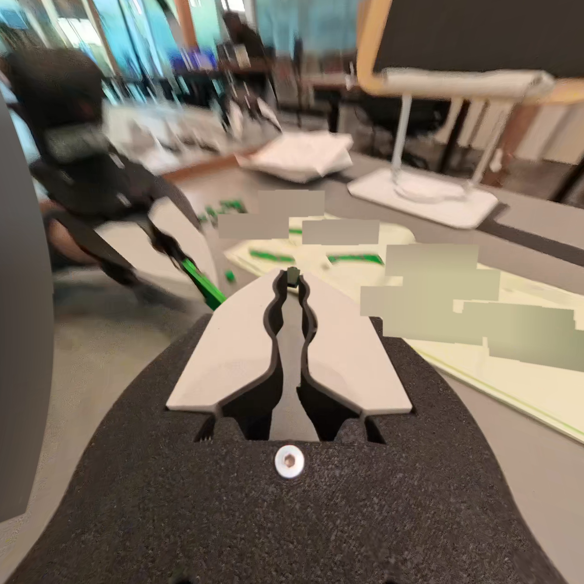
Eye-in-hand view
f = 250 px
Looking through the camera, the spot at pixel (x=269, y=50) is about 114.3 inches away.
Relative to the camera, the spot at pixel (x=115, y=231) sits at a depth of 7.5 inches.
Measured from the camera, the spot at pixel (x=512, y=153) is 72.4 inches away.
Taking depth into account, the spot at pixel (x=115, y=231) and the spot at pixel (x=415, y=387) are 8.8 inches apart.
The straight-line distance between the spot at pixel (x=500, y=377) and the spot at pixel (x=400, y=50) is 18.1 inches.
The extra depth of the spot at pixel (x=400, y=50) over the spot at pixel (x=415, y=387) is 11.7 inches.
